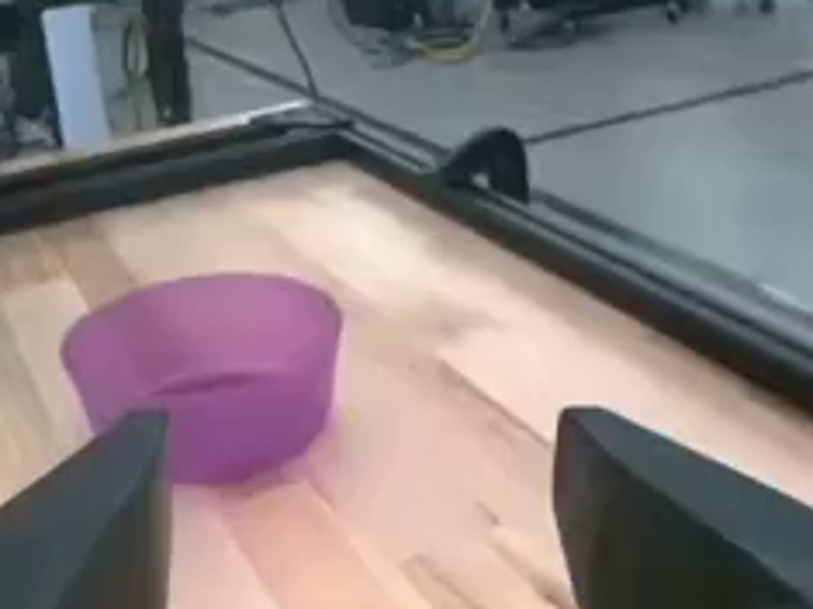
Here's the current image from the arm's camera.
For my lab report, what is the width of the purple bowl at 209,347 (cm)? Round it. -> 12 cm
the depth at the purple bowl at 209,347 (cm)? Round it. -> It's about 53 cm away.
